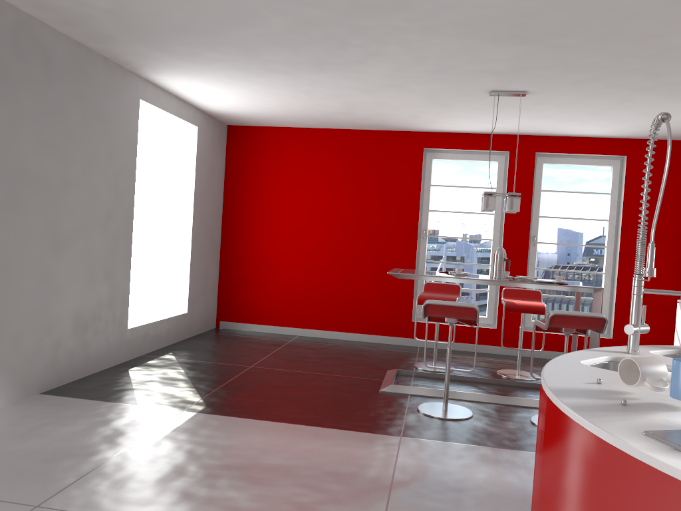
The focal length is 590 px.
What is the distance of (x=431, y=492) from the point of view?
9.82ft

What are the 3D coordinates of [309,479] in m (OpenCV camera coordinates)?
(-0.16, 1.16, 3.06)

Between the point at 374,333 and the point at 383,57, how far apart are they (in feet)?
12.5

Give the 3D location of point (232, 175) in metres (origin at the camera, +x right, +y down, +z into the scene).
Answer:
(-1.38, -1.02, 7.52)

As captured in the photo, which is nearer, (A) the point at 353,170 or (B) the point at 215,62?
(B) the point at 215,62

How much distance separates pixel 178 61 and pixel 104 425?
9.37ft

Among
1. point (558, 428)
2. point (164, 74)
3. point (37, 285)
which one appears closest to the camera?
point (558, 428)

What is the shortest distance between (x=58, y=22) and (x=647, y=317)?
21.3ft

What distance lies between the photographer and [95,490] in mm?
2784

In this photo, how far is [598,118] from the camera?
582 cm

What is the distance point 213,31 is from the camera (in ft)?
13.1

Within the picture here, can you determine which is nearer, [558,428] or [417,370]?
[558,428]

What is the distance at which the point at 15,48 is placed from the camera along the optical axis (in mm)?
3787

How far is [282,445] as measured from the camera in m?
3.53

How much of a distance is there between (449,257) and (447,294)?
3.88 feet

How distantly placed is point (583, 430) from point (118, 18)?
377 centimetres

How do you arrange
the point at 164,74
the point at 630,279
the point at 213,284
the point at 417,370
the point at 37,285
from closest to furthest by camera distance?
1. the point at 37,285
2. the point at 164,74
3. the point at 417,370
4. the point at 630,279
5. the point at 213,284

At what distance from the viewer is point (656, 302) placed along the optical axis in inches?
264

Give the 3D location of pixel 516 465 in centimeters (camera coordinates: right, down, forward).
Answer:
(103, 123, 345)

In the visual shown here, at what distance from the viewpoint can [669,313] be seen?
6.69 m

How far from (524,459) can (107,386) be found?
3.09 meters

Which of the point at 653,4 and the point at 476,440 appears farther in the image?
the point at 476,440

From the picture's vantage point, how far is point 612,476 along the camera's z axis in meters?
1.25
